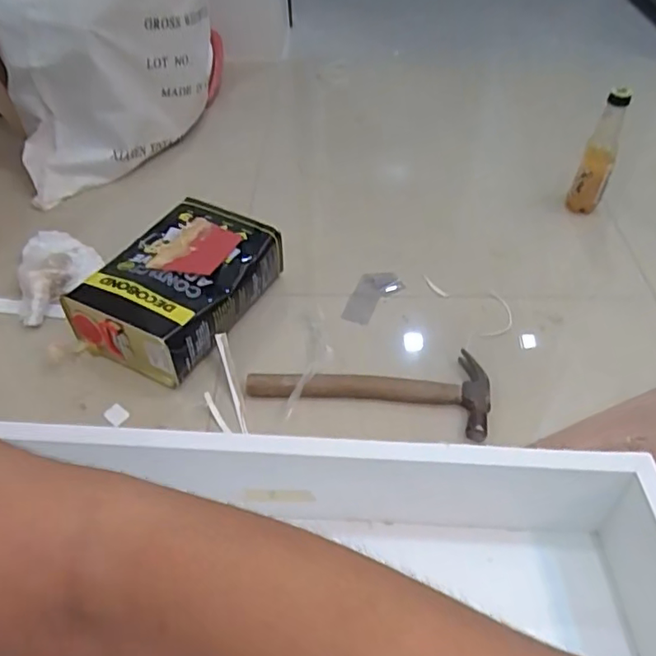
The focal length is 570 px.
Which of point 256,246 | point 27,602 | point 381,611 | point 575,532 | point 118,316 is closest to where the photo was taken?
point 27,602

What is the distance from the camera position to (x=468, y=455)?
0.490m

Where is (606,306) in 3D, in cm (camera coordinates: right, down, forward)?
(39.8, -3.1, 81.3)

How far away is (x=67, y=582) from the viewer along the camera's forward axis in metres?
0.158

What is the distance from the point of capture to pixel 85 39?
2.789 ft

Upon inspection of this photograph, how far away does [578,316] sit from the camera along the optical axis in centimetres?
79.2

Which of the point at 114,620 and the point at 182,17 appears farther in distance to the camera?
the point at 182,17

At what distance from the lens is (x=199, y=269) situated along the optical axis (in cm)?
71.0

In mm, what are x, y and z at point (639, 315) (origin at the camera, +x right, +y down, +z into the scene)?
(442, -18, 807)

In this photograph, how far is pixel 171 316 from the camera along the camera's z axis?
662 millimetres

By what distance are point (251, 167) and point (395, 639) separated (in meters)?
0.947

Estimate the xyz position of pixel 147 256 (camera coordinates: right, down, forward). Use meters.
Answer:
(-0.238, -0.094, 0.746)

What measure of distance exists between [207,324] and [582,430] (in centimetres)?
45.1

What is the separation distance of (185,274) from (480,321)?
0.393 meters

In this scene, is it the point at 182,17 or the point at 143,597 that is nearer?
the point at 143,597

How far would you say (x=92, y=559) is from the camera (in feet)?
0.527

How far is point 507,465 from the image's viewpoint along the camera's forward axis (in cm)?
48.6

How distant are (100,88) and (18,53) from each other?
122 millimetres

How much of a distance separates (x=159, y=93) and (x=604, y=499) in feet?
3.001

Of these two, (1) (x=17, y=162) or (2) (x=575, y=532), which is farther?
(1) (x=17, y=162)

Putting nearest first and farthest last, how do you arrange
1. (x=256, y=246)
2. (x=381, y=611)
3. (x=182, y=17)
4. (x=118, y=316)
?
1. (x=381, y=611)
2. (x=118, y=316)
3. (x=256, y=246)
4. (x=182, y=17)

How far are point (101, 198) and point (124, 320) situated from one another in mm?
434

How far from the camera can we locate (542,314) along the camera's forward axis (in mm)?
781
